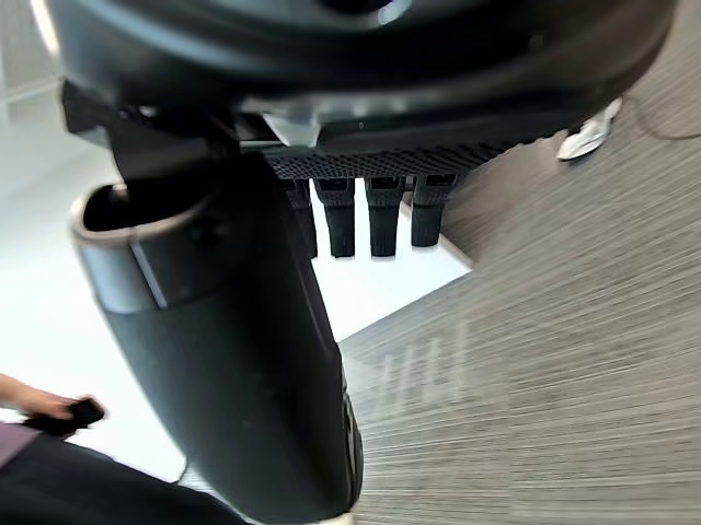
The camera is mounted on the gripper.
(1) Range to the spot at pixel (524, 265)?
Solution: 95.7 centimetres.
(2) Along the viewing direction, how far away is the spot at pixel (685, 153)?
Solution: 73.7 centimetres.
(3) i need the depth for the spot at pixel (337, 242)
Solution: 16.0 centimetres.
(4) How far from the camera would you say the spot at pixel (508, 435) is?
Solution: 71.6 centimetres.
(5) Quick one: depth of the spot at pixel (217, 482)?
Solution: 7.6 centimetres.
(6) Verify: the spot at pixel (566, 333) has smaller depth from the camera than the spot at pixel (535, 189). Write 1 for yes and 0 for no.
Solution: 1
